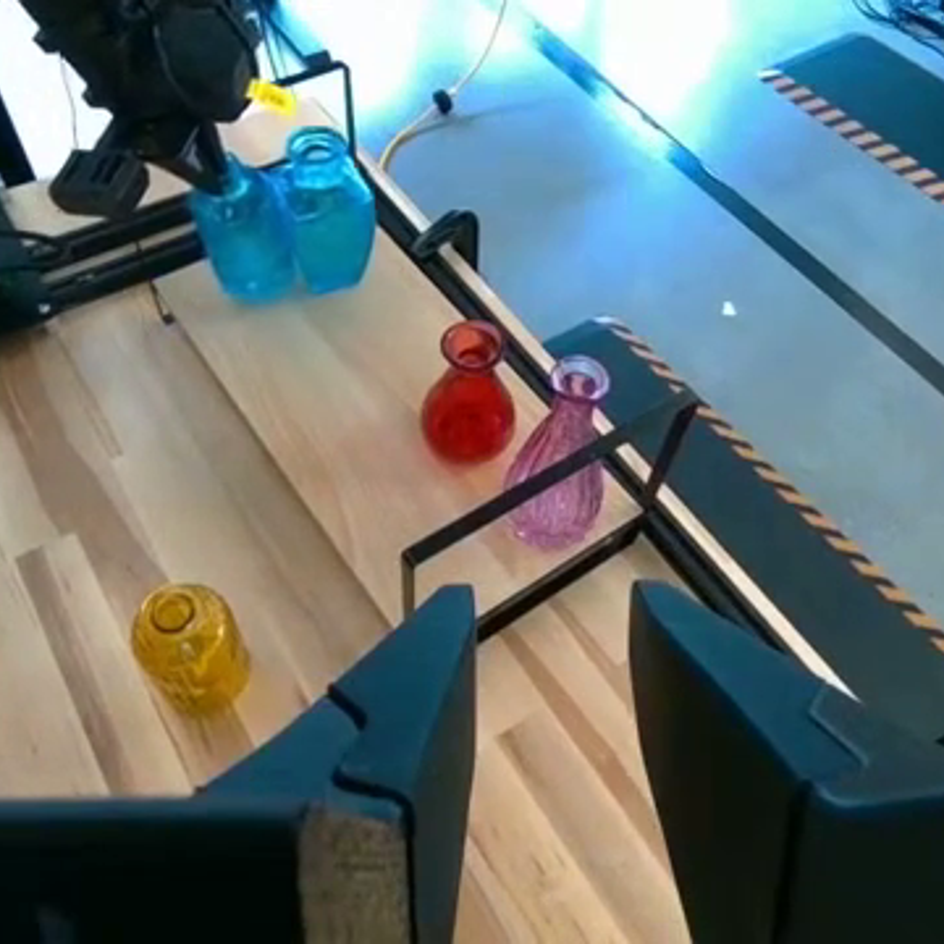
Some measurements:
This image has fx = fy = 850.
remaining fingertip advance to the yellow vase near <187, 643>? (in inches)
Approx. 13.0 inches.

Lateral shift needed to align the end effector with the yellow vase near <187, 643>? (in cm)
About 18.0 centimeters to the left.

